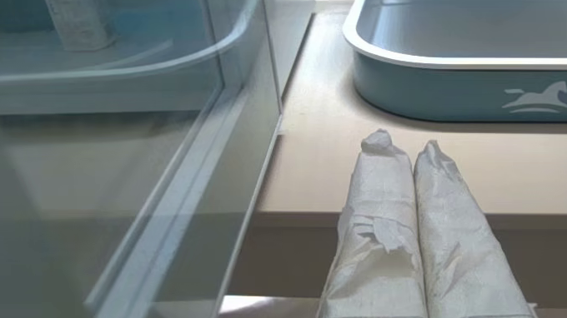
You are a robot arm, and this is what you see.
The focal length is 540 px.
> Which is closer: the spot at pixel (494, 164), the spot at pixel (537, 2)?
the spot at pixel (494, 164)
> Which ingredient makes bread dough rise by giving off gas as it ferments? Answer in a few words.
Yeast
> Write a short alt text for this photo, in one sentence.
Two gripper fingers wrapped in white material point toward a pale surface with a blue-grey tray and a glass panel.
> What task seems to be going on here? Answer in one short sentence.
The gripper seems to be working near a glass panel on a pale surface, but the exact task isn't clear.
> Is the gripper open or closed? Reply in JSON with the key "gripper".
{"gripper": "closed"}
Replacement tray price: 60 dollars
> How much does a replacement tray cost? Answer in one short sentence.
A replacement tray costs 60 dollars.
